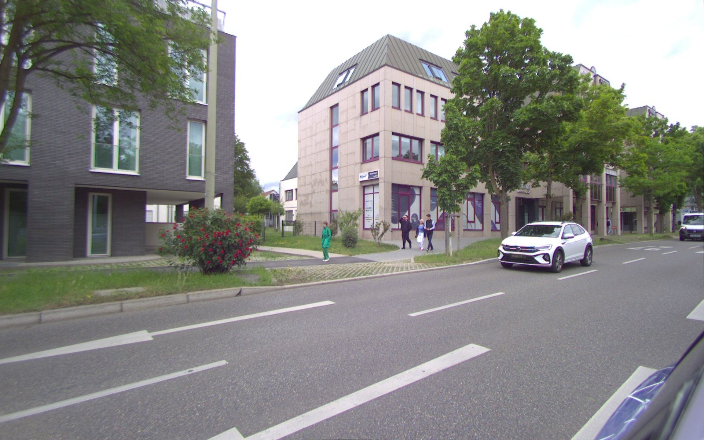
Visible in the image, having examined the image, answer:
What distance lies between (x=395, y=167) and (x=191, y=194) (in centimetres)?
1256

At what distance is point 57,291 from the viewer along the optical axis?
240 inches

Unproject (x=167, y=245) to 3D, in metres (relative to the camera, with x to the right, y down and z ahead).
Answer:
(-3.93, 0.62, 7.93)

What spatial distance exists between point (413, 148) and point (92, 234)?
19.0 m

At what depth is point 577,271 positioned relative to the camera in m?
10.8

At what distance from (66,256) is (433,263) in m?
13.7

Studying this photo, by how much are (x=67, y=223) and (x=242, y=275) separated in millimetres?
10101

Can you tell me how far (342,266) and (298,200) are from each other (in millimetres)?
21693

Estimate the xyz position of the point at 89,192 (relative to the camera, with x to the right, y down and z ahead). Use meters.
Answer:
(-11.15, -0.96, 15.73)

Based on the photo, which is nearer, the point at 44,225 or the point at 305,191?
the point at 44,225

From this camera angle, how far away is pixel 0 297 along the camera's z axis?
5.64m

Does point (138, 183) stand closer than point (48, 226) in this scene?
No

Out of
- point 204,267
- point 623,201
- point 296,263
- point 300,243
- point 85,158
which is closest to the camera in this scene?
point 204,267

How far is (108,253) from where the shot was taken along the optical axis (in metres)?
16.1

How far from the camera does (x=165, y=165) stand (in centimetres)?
1596

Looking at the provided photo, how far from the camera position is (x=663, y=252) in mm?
17122

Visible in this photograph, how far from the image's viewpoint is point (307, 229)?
3163 centimetres

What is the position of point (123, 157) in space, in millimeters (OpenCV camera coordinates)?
(-9406, -2381, 15318)

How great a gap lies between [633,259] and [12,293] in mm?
18185

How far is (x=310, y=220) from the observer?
3122 cm

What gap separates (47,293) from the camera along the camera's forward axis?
5.89 meters

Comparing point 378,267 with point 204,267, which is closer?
point 204,267

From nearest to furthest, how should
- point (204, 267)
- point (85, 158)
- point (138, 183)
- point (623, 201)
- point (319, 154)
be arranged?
point (204, 267), point (85, 158), point (138, 183), point (319, 154), point (623, 201)
